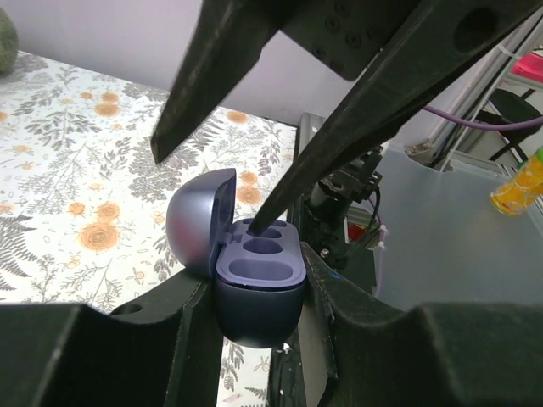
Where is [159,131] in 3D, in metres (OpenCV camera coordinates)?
(-0.033, -0.023, 0.103)

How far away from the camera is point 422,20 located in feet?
0.261

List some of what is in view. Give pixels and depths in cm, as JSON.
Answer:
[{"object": "charging case", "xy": [259, 284], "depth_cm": 8.9}]

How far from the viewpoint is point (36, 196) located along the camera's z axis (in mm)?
431

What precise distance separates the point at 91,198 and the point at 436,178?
645mm

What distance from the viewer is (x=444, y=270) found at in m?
0.517

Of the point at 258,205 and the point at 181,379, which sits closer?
the point at 181,379

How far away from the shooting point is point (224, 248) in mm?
109

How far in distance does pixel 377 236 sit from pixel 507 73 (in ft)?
1.263

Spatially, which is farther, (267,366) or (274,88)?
(274,88)

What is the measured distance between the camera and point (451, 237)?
575 mm

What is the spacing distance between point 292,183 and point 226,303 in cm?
3.9

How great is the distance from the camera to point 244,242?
112mm

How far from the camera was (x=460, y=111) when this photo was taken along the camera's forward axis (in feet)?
2.147

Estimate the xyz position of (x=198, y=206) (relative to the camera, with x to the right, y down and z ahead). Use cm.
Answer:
(-1.9, 0.0, 9.4)

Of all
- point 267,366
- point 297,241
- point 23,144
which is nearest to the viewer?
point 297,241

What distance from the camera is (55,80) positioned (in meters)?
0.611

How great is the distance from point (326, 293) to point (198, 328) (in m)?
0.033
